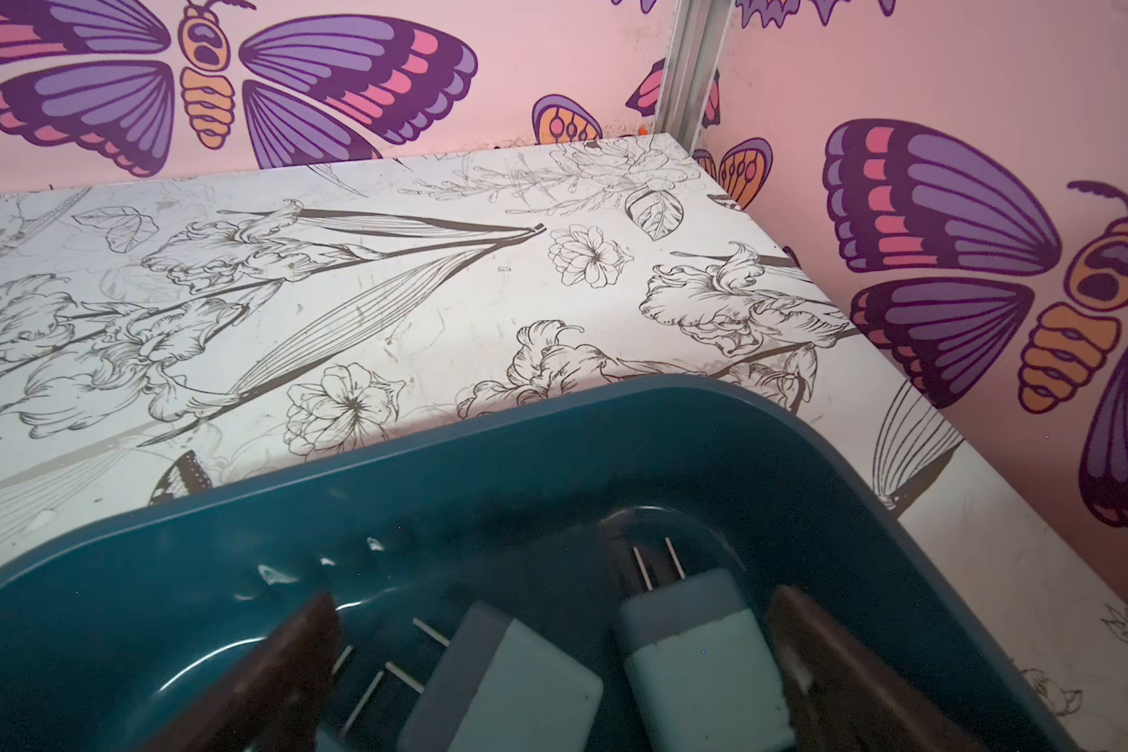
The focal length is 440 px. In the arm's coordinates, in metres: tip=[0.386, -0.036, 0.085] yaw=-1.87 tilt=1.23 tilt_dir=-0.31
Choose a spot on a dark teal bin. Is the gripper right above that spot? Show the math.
Dark teal bin: pixel (489, 508)
Where the gripper would land: (553, 673)
Error right in the image: about -0.025 m
Error up in the image: about 0.047 m
Image right, in the arm's axes = (cos(yaw), sin(yaw)) = (cos(-1.87), sin(-1.87)) = (-0.295, -0.956)
Image up, in the arm's axes = (-sin(yaw), cos(yaw)) = (0.956, -0.295)
Move = error right * image right + error up * image up = -0.025 * (-0.295, -0.956) + 0.047 * (0.956, -0.295) = (0.052, 0.010) m
Goal = tip + move = (0.386, -0.036) + (0.052, 0.010) = (0.438, -0.026) m
Distance to move = sqrt(0.052^2 + 0.010^2) = 0.053 m
Lined up (within 0.02 m)? 0.053 >= 0.02, so no
